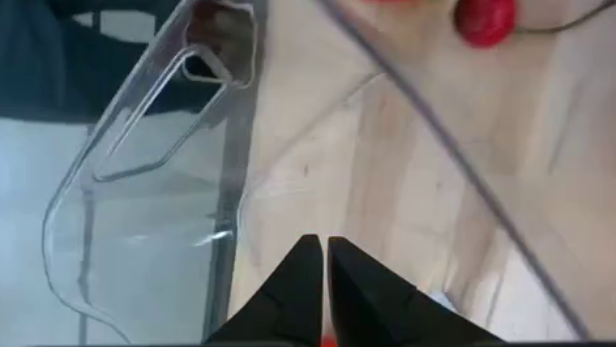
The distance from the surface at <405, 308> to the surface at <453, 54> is 14.0 cm.
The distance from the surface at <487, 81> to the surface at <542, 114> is 2.4 cm.
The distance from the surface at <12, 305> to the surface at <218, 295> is 294.5 cm.
